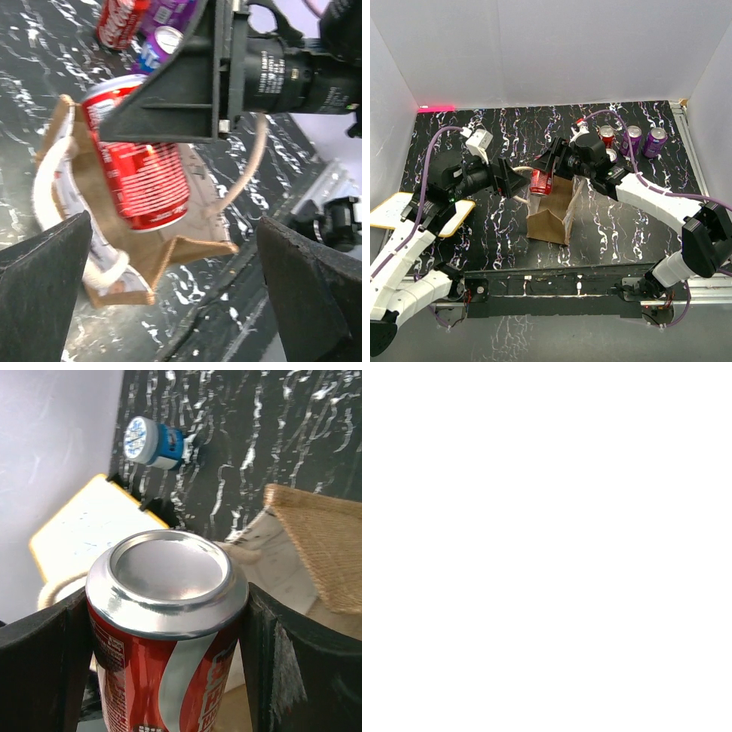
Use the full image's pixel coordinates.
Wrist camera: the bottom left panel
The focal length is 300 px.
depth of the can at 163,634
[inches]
3.7 in.
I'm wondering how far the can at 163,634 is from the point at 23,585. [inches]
26.2 in.
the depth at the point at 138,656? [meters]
0.100 m.
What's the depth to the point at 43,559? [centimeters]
55.9 cm.
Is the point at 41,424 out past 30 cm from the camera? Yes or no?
Yes.
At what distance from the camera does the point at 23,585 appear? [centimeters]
66.2 cm.
